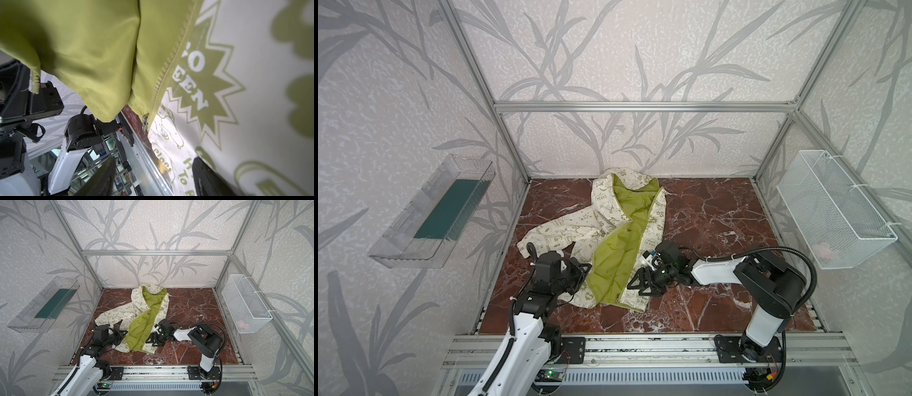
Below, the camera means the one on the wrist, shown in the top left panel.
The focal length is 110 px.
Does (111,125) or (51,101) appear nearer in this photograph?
(51,101)

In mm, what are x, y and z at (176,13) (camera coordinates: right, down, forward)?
(13, -46, 63)

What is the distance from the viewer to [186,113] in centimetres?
8.8

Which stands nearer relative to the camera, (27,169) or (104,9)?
(104,9)

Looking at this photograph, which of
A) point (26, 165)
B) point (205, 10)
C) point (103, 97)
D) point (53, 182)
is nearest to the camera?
point (205, 10)

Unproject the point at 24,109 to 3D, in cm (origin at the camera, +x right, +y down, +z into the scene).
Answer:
(-17.1, 1.3, 14.7)

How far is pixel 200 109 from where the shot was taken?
0.249 feet

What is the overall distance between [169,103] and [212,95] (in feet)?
0.133

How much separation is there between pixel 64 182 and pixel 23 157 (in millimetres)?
128

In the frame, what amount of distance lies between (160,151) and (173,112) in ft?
0.265

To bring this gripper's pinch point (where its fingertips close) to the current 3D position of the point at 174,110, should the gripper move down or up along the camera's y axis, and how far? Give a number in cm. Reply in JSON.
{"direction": "up", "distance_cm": 4.1}

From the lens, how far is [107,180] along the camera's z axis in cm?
7.6

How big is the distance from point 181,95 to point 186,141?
41 mm

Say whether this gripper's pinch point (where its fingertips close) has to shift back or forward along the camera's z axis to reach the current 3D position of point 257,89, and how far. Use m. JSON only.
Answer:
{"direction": "back", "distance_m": 0.047}

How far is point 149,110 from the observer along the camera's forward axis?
136 mm

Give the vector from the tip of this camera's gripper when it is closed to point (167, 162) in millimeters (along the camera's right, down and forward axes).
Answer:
(21, 31, 56)

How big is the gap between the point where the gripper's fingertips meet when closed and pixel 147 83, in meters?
0.071

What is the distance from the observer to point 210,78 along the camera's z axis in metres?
0.063

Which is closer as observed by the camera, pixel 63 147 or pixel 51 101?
pixel 51 101

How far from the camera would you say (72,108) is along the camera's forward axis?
594 mm

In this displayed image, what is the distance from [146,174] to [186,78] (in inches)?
12.02

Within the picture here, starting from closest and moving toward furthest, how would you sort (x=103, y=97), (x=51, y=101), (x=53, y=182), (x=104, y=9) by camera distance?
(x=104, y=9) → (x=103, y=97) → (x=51, y=101) → (x=53, y=182)

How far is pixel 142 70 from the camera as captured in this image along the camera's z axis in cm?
11.6

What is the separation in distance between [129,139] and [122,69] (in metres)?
0.238

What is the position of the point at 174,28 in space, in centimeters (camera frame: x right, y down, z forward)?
(1.3, -4.0, 6.7)

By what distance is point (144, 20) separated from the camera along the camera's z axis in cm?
8.6

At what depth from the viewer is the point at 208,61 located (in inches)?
2.39
